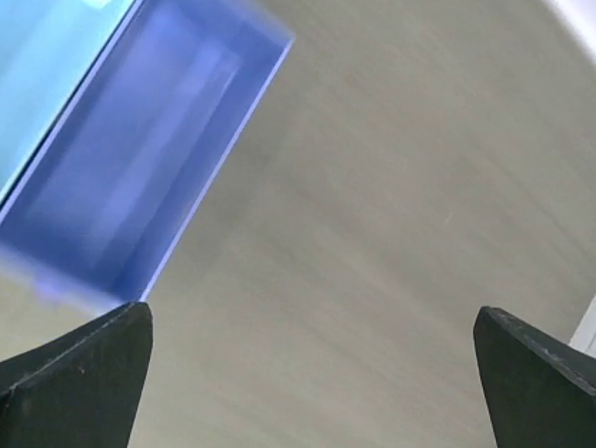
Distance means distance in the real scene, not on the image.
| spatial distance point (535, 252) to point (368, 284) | 16.3 centimeters |
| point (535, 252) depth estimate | 46.4 centimeters |
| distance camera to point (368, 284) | 40.3 centimeters |
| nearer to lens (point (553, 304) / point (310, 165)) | point (310, 165) |
